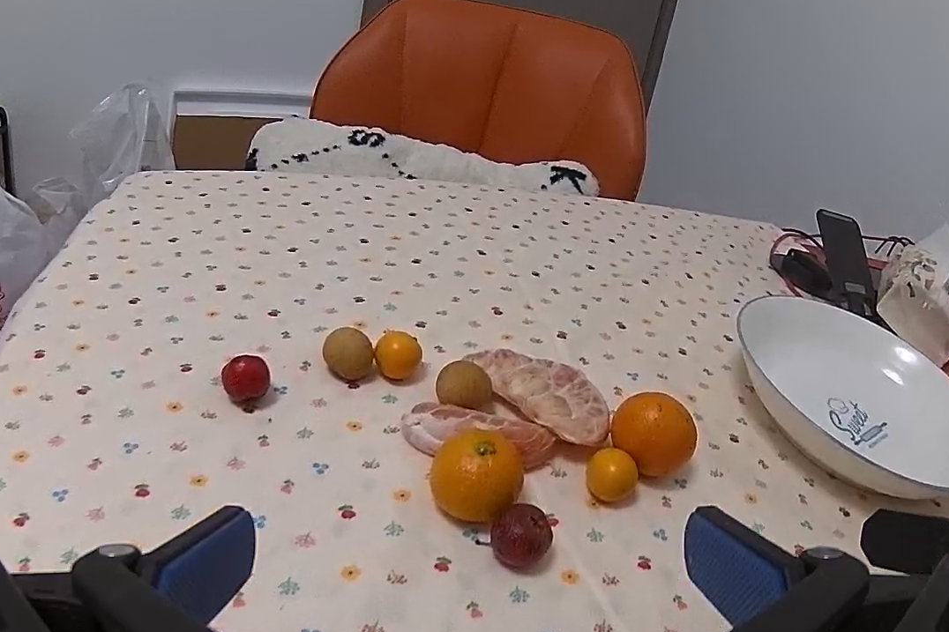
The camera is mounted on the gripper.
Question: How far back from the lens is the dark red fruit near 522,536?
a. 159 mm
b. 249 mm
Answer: b

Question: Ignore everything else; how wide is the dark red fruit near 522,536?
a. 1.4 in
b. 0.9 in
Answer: b

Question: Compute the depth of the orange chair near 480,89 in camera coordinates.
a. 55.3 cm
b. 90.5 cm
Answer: b

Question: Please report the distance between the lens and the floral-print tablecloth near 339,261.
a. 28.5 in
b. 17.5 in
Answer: b

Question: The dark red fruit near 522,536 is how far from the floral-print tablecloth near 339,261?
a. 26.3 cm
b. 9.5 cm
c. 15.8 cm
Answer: a

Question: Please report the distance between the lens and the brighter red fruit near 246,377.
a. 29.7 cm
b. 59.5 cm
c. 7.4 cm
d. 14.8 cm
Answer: a

